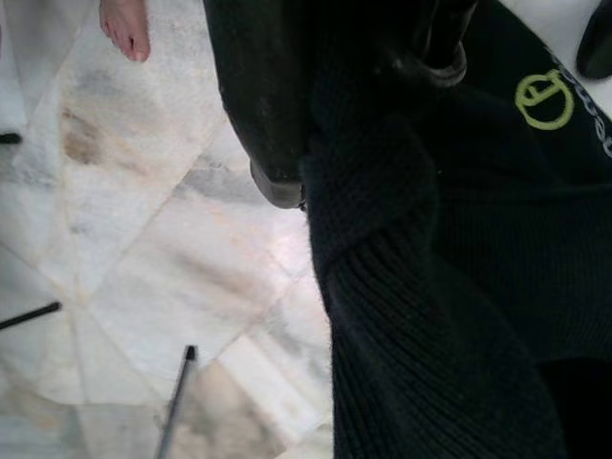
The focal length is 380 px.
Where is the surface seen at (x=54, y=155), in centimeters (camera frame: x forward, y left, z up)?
(77.5, 51.4, 16.5)

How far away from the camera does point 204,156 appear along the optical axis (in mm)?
719

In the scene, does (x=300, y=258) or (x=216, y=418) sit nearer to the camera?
(x=300, y=258)

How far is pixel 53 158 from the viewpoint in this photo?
777 mm

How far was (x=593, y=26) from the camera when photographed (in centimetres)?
51.7

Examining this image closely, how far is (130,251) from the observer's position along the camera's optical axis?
81.6cm

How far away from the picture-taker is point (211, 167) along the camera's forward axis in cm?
72.4

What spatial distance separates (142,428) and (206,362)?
297mm

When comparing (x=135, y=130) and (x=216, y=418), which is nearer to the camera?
(x=135, y=130)

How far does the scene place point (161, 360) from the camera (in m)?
0.89

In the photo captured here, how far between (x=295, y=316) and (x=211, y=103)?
0.45 metres

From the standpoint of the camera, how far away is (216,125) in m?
0.70

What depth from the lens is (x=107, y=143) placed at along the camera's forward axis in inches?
29.32

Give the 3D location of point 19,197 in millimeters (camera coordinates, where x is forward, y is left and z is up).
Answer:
(823, 621, 84)

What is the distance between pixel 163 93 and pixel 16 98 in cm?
31.7

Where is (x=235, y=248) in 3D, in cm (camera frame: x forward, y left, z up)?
(77.1, 14.0, -2.5)

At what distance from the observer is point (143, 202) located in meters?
0.77

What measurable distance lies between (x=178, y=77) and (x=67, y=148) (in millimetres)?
284

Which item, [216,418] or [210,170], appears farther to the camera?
[216,418]

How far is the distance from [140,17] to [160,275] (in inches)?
19.40

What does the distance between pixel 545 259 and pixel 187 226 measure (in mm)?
744
